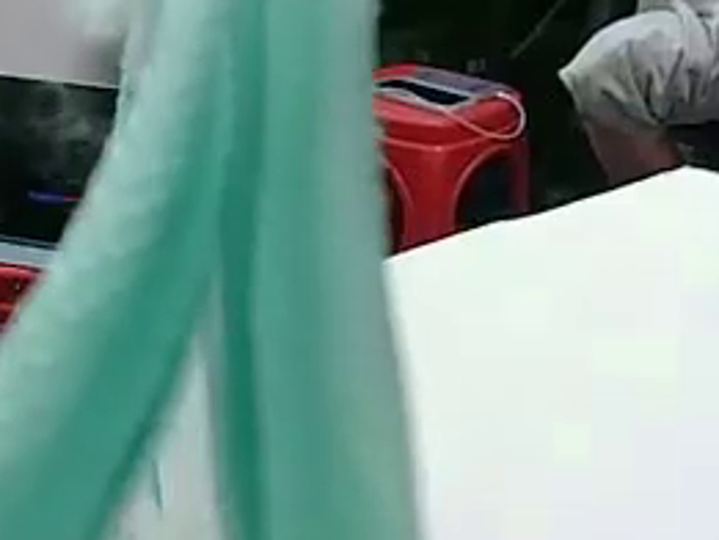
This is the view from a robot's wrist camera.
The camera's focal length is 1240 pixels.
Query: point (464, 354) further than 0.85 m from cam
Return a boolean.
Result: False
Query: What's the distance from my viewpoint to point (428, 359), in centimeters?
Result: 54.7 cm
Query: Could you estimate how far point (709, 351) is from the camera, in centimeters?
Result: 57.4 cm
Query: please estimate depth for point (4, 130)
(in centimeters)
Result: 156.5 cm
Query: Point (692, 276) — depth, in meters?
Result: 0.645 m
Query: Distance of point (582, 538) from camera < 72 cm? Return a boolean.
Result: True
